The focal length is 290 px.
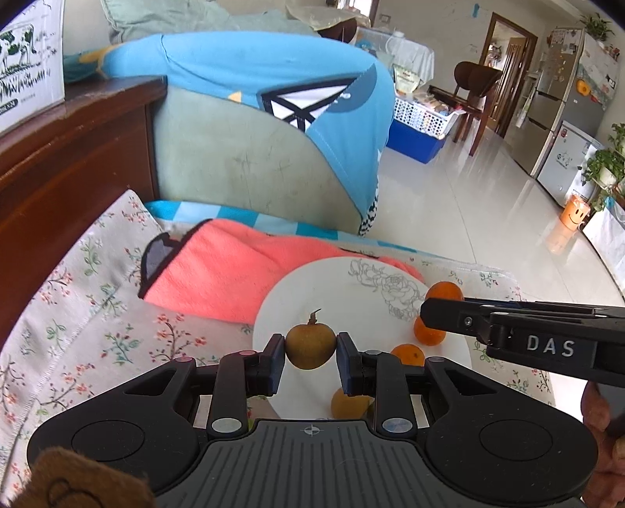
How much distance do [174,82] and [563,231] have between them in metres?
2.333

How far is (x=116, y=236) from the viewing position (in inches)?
11.03

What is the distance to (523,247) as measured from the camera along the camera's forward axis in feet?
3.833

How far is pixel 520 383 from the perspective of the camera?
251 mm

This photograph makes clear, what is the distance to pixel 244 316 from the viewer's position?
0.252 metres

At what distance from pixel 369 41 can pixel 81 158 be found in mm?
2332

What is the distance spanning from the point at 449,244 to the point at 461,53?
160.78 inches

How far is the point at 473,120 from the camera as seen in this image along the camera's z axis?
2263mm

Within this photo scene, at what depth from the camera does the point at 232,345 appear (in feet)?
0.792

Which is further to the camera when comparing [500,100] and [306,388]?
[500,100]

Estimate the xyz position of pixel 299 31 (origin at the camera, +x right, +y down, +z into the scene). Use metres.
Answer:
(-0.072, -1.299, 1.193)

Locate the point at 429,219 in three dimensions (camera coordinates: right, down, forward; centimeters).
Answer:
(48.1, -21.2, 112.7)

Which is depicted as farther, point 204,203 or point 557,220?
point 557,220

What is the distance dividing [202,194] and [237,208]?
0.207ft

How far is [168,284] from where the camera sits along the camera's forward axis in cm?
23.8

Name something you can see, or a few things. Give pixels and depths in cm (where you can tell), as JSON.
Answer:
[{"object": "blue cover", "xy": [234, 65], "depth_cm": 27.1}, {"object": "brown stemmed fruit", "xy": [311, 347], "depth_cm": 14.2}, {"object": "white plate", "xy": [331, 289], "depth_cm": 28.6}, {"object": "floral cloth", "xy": [78, 313], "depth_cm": 21.6}, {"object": "folded pink towel", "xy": [219, 274], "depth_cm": 26.1}, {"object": "dark wooden cabinet", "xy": [59, 164]}]

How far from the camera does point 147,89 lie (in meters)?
0.262

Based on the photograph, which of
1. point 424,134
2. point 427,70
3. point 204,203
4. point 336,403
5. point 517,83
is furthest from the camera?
point 517,83
